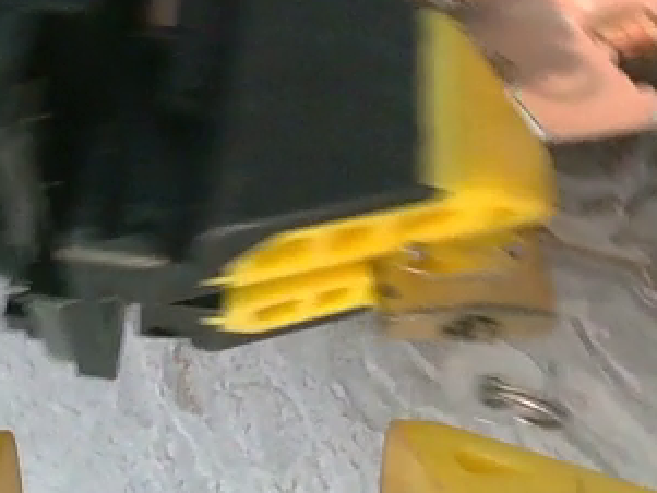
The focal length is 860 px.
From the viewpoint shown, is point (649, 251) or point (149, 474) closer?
point (649, 251)

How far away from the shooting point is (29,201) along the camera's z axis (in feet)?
0.396

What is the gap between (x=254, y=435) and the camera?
25.2cm

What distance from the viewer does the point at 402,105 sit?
139 mm

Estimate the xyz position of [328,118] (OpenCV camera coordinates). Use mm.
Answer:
(0, -20, 135)

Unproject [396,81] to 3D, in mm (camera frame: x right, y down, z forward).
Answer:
(11, -27, 140)

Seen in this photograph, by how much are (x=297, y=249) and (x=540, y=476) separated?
6.4cm

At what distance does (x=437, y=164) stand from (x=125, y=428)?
179mm

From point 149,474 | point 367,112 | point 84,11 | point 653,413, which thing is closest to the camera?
point 84,11

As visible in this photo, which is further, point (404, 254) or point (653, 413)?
point (653, 413)

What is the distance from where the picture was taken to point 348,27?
143 millimetres

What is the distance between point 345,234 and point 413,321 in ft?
0.072

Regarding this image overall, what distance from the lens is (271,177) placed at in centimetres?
12.9

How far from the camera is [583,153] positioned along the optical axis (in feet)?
0.788

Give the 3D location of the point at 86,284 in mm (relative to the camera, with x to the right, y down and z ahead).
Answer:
(-38, 6, 133)

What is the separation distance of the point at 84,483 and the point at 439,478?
221 mm

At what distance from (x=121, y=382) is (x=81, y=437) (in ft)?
0.073

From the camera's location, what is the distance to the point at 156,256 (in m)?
0.127

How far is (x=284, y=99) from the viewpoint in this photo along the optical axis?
13.4 centimetres

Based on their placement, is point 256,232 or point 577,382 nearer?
point 256,232

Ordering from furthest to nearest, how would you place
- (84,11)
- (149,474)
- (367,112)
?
(149,474), (367,112), (84,11)

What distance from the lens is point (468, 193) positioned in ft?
0.450

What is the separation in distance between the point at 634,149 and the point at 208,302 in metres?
0.133
